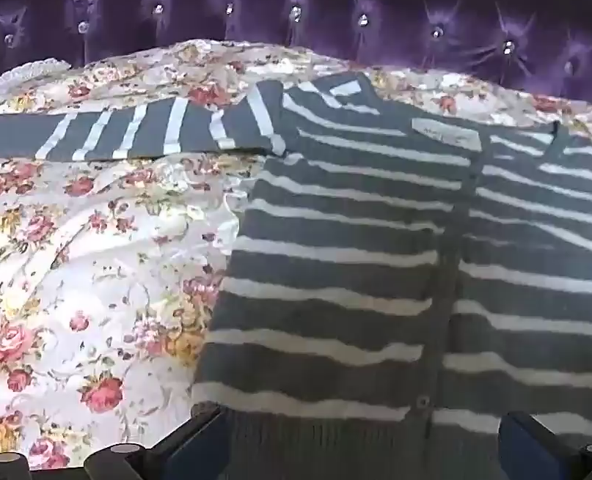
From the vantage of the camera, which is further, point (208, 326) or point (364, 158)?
point (364, 158)

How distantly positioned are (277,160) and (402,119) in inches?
6.11

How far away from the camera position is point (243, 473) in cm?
24.4

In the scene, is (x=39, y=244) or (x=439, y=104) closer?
(x=39, y=244)

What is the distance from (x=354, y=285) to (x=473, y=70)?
1.532 ft

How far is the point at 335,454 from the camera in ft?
0.830

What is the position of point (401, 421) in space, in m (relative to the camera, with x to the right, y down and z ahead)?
(0.053, 0.093, 0.265)

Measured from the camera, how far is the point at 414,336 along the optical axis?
0.308 metres

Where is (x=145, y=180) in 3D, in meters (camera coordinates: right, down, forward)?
(-0.116, -0.047, 0.410)

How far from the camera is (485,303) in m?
0.327

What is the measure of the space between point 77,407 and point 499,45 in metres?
0.641

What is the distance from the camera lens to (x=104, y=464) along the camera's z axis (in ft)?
0.303

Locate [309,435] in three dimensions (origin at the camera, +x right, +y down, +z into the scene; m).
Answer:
(0.005, 0.097, 0.260)

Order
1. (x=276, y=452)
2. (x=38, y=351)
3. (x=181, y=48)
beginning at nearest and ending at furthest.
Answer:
(x=276, y=452)
(x=38, y=351)
(x=181, y=48)

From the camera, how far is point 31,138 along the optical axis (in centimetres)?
47.5

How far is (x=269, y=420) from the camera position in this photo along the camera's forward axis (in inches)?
10.47

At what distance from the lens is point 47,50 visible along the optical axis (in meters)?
0.685

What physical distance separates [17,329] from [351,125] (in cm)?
35.1

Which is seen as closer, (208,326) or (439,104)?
(208,326)

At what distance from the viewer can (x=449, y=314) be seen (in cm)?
31.8

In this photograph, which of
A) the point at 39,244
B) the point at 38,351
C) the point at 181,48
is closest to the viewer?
the point at 38,351

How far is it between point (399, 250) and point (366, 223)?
1.54 inches

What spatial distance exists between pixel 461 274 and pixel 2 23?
2.209 ft
